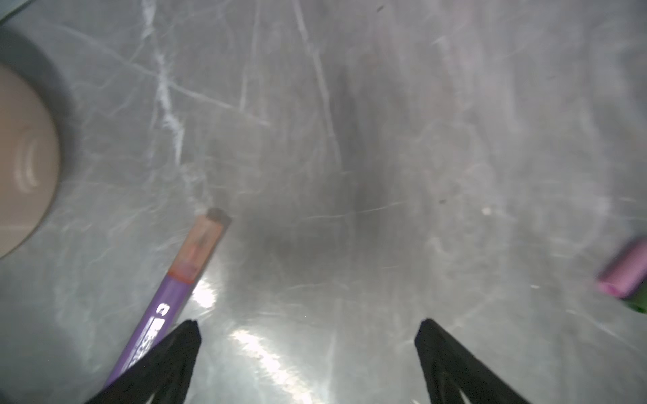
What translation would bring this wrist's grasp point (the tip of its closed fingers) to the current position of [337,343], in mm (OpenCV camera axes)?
(19, 38, 61)

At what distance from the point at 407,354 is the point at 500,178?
145 mm

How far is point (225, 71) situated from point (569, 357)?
33.0 centimetres

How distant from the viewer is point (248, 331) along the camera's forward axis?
14.7 centimetres

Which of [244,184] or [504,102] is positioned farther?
[504,102]

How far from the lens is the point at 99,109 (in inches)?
5.48

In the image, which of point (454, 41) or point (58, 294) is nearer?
point (58, 294)

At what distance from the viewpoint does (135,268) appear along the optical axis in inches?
5.48

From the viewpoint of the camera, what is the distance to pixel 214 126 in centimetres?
14.8

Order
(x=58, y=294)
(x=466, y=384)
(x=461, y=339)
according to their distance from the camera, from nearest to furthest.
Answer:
(x=466, y=384)
(x=58, y=294)
(x=461, y=339)

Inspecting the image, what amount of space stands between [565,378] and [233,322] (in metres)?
0.262

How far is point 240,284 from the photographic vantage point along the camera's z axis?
147mm

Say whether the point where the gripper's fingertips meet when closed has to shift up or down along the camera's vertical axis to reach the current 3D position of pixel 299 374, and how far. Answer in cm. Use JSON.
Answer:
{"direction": "down", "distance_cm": 5.5}

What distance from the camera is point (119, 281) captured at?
13.8 cm

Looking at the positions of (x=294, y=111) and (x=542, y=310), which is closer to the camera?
(x=294, y=111)

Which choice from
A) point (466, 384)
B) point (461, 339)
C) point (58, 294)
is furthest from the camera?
point (461, 339)

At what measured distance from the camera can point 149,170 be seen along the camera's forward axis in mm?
142

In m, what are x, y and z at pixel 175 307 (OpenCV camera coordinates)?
(-0.082, 0.058, 0.138)

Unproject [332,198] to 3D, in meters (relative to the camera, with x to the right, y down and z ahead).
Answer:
(0.015, -0.004, 0.158)

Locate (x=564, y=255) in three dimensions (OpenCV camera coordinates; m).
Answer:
(0.206, 0.038, 0.183)

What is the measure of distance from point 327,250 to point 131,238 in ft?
0.403

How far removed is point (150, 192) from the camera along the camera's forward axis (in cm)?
14.2

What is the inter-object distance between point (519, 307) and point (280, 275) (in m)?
0.188

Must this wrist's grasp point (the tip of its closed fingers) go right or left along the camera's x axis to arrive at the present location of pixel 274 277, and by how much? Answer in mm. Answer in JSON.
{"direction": "left", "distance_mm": 23}

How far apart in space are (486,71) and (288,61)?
157 mm

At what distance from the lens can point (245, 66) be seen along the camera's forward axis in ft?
0.499

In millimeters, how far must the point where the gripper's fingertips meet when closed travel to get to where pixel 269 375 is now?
81
